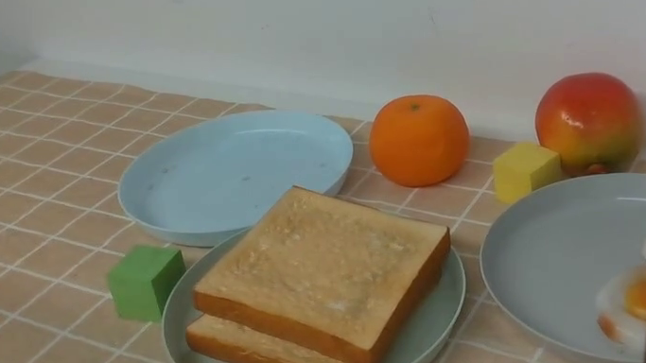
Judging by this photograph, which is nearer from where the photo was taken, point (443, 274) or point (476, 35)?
point (443, 274)

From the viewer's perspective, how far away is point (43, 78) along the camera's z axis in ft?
3.172

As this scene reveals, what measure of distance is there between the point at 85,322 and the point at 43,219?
0.503 ft

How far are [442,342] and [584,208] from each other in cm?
17.4

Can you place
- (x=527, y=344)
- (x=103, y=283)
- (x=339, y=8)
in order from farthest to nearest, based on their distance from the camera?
(x=339, y=8) > (x=103, y=283) > (x=527, y=344)

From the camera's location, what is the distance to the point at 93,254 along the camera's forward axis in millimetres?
649

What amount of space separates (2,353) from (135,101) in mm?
362

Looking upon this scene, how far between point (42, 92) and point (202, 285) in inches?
20.01

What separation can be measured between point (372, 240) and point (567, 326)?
12.6 centimetres

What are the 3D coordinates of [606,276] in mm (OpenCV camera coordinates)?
(176, 59, 525)

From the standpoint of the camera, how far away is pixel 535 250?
559 millimetres

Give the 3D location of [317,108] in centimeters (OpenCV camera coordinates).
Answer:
(-0.5, -6.9, 80.0)

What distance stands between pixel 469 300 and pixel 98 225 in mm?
308

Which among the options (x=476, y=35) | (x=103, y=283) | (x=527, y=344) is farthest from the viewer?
(x=476, y=35)

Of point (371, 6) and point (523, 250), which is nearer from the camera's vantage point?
point (523, 250)

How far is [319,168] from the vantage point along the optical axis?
698 millimetres

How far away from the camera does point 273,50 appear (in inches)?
32.14

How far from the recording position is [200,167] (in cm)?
73.2

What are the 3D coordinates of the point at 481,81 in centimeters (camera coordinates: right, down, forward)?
(13.3, -8.3, 70.7)

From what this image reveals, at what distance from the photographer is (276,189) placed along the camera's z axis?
2.240 feet

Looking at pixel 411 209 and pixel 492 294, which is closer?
pixel 492 294

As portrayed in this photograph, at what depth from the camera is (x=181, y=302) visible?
1.837 ft

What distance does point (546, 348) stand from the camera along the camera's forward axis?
48.0 cm
